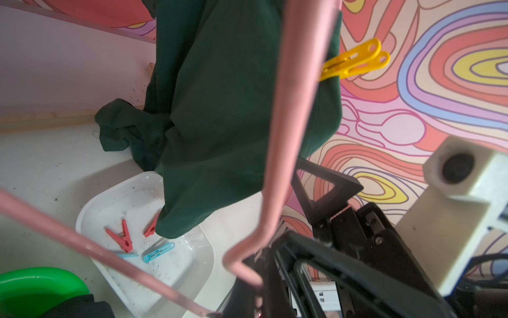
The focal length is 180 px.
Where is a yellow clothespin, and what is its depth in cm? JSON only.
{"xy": [360, 61], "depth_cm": 13.7}
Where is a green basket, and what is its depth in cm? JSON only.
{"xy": [48, 293], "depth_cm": 20.6}
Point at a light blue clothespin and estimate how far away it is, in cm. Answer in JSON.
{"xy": [168, 246], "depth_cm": 37.0}
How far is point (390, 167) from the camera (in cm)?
51.4
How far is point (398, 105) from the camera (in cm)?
47.0
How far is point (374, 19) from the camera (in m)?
0.457
